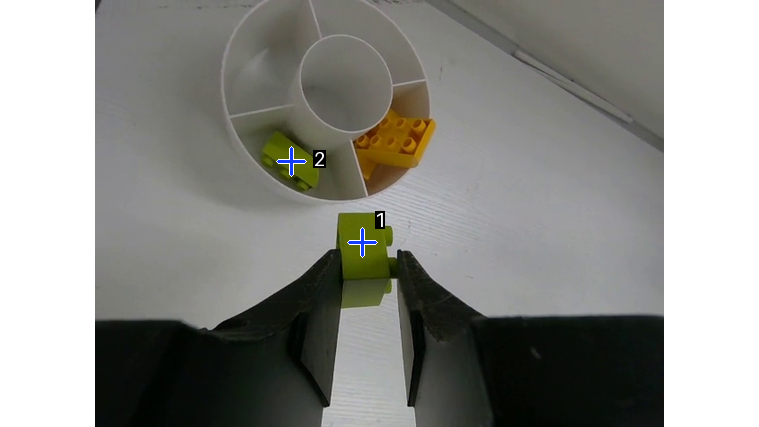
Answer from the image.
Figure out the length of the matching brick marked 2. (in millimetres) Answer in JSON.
{"result_mm": 46}

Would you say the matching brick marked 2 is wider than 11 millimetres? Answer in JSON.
{"result": true}

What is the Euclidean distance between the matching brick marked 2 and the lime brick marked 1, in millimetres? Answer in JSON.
{"result_mm": 142}

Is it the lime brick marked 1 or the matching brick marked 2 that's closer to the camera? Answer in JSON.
{"result": "lime brick"}

